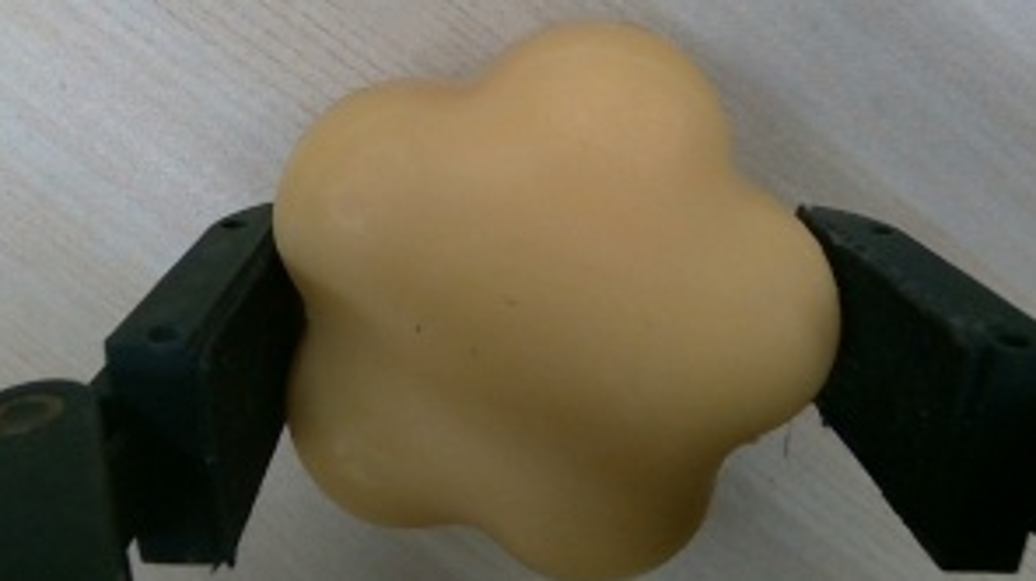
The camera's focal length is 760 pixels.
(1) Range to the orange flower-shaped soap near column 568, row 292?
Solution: Approximately 6.7 cm.
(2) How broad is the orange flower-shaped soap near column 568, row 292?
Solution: Approximately 5.5 cm.
